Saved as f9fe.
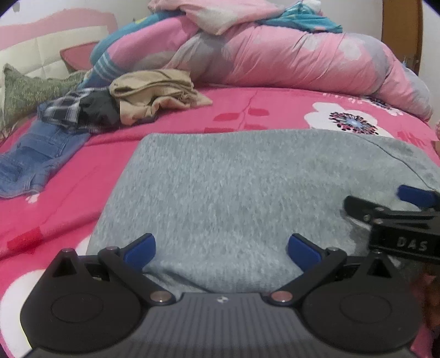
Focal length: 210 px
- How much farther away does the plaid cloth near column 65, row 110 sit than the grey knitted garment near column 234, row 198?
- 129 mm
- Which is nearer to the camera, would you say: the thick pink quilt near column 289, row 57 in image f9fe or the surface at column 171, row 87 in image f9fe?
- the surface at column 171, row 87 in image f9fe
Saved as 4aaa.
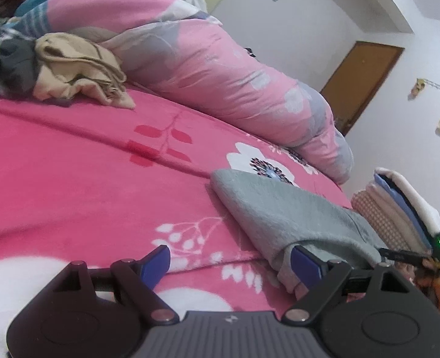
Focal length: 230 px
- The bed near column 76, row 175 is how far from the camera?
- 187 mm
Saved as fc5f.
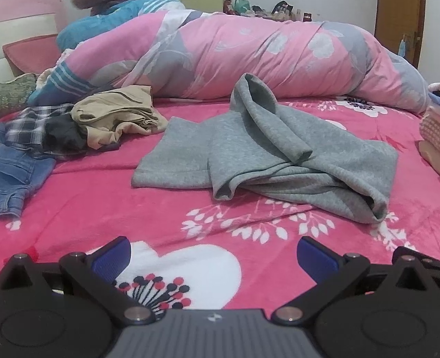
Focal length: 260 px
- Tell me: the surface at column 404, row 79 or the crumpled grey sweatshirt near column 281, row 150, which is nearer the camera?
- the crumpled grey sweatshirt near column 281, row 150
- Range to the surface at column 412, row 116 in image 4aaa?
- 1307 mm
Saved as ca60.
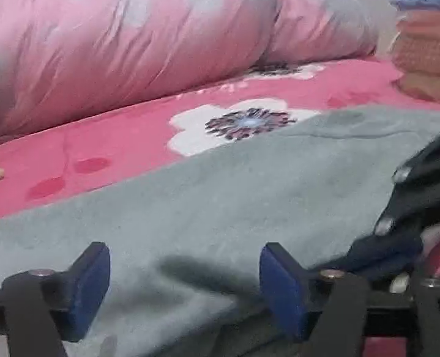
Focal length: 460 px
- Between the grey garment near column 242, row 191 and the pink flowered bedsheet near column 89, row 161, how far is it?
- 247 mm
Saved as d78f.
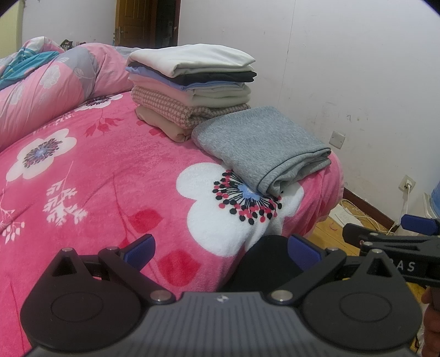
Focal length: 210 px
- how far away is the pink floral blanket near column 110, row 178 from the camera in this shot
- 357 mm
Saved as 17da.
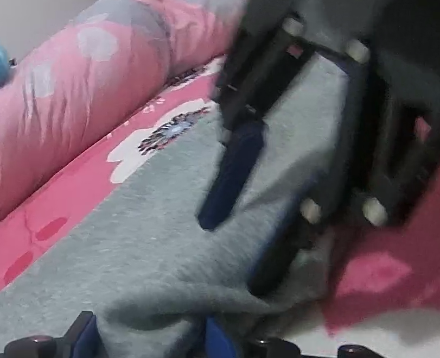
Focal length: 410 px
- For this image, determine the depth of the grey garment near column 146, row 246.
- 262 mm
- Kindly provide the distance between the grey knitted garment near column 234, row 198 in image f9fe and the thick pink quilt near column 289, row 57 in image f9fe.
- 496 mm
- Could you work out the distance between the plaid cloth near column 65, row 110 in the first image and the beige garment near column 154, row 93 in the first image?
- 198 mm
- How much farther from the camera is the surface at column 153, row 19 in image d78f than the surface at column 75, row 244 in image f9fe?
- 1672 mm
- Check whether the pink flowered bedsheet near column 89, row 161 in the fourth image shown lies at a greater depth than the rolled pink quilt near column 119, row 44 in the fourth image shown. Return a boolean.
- false
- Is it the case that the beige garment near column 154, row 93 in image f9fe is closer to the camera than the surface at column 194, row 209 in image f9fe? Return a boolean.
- false
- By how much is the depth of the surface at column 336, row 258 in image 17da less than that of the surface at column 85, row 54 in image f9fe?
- 623 mm
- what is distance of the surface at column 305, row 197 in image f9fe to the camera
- 176 mm
